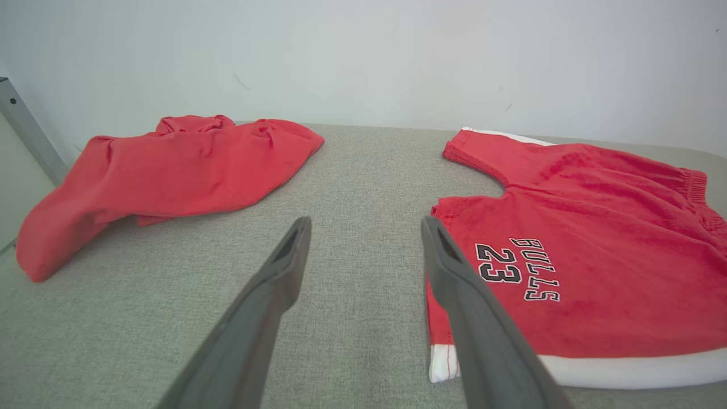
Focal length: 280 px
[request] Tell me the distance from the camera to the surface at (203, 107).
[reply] Relative to the camera, the surface at (203, 107) sits at a depth of 589 millimetres.
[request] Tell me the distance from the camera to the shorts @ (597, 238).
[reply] Relative to the camera, the shorts @ (597, 238) sit at a depth of 238 millimetres.
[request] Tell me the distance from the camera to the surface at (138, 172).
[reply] Relative to the camera, the surface at (138, 172) sits at a depth of 218 millimetres.
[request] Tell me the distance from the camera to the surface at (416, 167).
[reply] Relative to the camera, the surface at (416, 167) sits at a depth of 323 millimetres.
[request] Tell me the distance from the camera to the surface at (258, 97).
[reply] Relative to the camera, the surface at (258, 97) sits at a depth of 577 millimetres.
